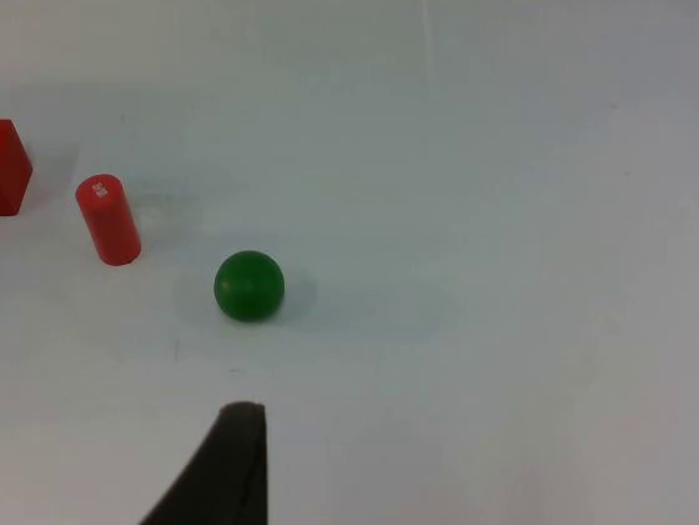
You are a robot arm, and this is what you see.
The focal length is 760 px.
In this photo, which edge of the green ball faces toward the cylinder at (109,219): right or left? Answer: left
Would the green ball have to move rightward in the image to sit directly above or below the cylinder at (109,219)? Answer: no
